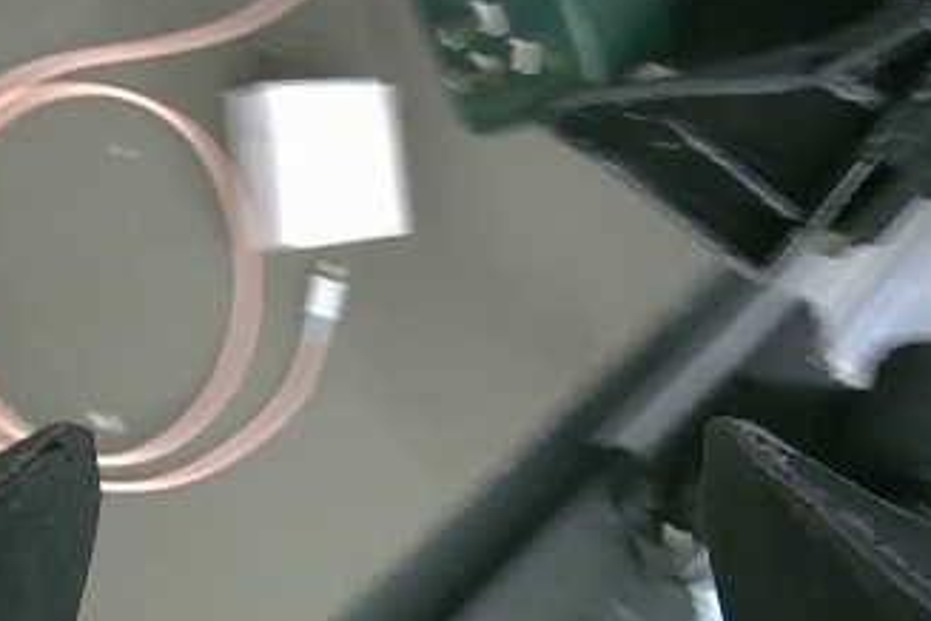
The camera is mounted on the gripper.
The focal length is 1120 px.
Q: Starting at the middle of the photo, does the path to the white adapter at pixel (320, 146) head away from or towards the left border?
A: towards
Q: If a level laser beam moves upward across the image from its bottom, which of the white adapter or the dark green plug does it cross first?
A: the white adapter
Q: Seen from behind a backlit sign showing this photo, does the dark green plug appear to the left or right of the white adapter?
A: left
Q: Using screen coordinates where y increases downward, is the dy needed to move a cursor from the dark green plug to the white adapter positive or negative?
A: positive
